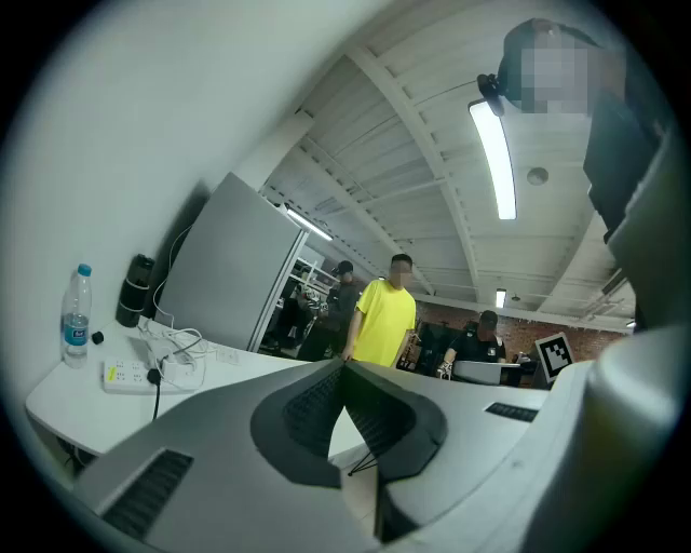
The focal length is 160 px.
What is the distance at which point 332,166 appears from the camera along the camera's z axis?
2.083m

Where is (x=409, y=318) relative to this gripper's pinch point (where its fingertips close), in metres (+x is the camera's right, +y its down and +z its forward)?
(0.567, 0.322, 1.295)

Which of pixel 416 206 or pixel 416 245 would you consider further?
pixel 416 245

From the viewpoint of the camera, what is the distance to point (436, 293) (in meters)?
4.759

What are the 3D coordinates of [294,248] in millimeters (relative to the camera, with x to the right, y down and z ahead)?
(-300, -160, 902)

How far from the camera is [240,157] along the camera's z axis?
88.1cm

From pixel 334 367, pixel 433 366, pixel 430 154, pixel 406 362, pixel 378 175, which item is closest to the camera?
pixel 334 367

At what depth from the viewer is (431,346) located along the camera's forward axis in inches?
159.07

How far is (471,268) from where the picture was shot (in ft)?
8.708

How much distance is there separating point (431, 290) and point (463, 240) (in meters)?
2.749

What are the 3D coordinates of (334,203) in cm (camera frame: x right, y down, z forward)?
(-23.2, -137.5, 289.2)

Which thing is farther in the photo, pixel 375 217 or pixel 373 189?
pixel 375 217

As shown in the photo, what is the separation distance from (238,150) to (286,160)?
1.803 meters

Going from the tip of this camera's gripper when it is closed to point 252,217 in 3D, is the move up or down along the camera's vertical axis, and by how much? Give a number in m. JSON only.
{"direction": "up", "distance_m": 0.339}

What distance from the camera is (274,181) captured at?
110.96 inches

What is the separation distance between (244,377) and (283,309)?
5.576 ft

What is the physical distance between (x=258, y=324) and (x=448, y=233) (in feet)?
9.434

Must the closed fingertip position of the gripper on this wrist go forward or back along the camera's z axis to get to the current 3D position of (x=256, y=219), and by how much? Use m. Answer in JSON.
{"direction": "forward", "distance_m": 0.606}

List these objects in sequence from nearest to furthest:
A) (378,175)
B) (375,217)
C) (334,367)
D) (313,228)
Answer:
(334,367) → (378,175) → (375,217) → (313,228)

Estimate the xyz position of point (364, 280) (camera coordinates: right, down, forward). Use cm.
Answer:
(53.8, 10.3, 488.1)

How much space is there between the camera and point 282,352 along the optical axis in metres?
2.358

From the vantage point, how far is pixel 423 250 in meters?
3.164

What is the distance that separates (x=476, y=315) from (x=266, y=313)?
510.8 centimetres

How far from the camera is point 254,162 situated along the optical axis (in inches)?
43.89

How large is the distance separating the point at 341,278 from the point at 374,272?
10.254 ft

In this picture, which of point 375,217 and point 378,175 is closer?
point 378,175

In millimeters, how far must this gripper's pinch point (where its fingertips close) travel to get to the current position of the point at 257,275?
811
